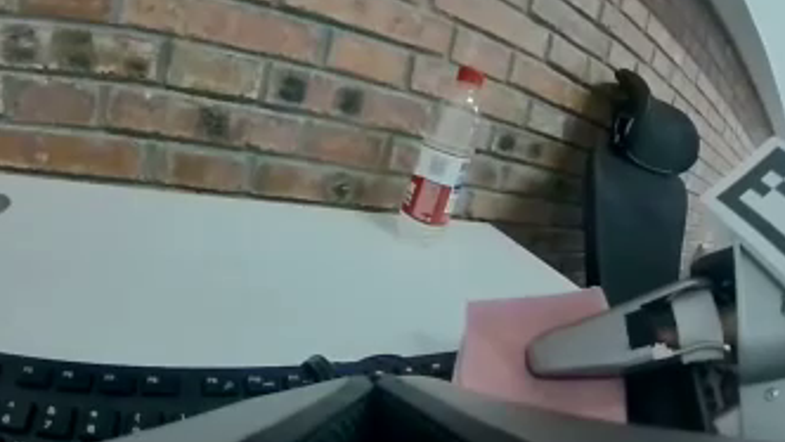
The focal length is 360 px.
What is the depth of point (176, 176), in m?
0.410
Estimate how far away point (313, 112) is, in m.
0.445
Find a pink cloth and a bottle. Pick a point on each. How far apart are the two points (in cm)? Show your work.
Pink cloth: pixel (500, 327), depth ~ 21.6 cm
Bottle: pixel (445, 152), depth ~ 40.6 cm
Difference across the image ~ 14.3 cm
Depth difference = 40.6 - 21.6 = 19.0 cm
Total distance = sqrt(difference across the image**2 + depth difference**2) = sqrt(14.3**2 + 19.0**2) = 23.8 cm
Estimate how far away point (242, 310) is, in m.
0.255
